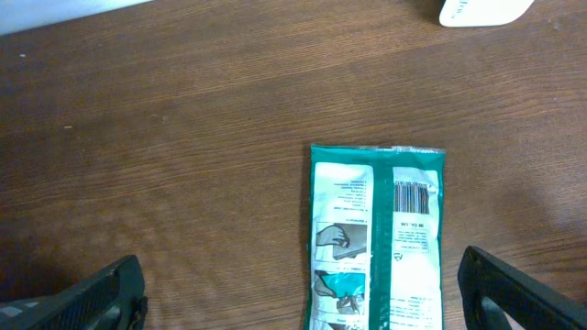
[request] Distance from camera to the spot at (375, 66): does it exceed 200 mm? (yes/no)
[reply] Yes.
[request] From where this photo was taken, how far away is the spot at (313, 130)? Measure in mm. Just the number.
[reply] 344
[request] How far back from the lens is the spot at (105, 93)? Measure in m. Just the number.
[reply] 0.378
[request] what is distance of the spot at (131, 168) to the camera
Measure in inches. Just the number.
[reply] 14.0
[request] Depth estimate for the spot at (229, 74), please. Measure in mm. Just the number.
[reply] 367
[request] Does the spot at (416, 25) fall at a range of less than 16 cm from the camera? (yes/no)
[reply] No.
